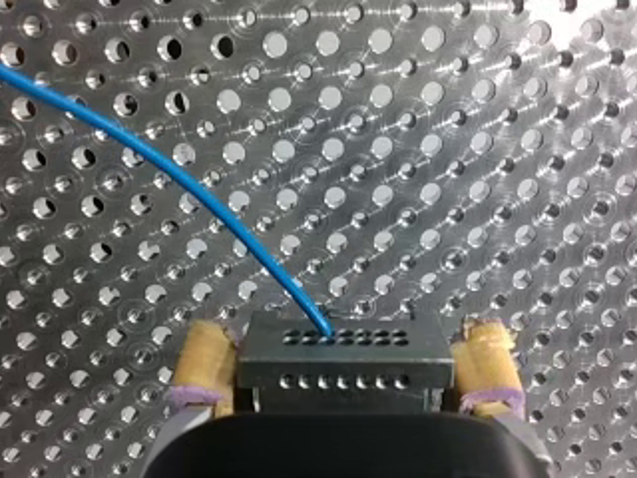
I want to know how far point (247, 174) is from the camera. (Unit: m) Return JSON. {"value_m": 0.248}
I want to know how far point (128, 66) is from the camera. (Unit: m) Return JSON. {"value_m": 0.237}
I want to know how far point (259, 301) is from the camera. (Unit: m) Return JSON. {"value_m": 0.265}
